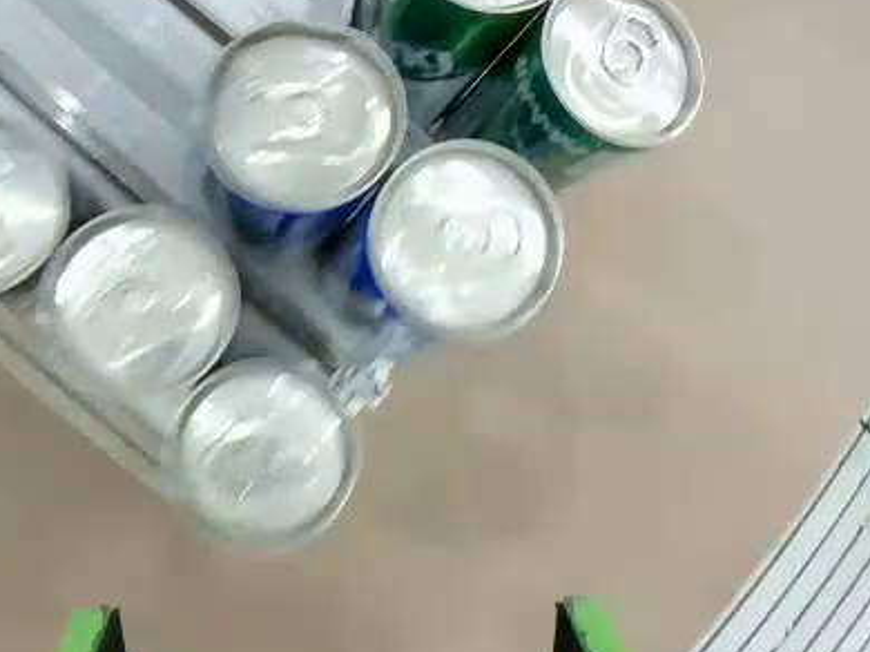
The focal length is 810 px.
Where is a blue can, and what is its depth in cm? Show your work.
Pixel: (306, 126)
Opposite edges: (208, 132), (404, 132)
Size in pixels = 404 - 208 = 196 px
Actual size ~ 5.0 cm
Depth = focal length * actual size / size in pixels = 810 * 5.0 / 196 = 20.7 cm
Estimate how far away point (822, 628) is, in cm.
53.3
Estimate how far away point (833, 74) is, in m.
0.372
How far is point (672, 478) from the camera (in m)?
0.366
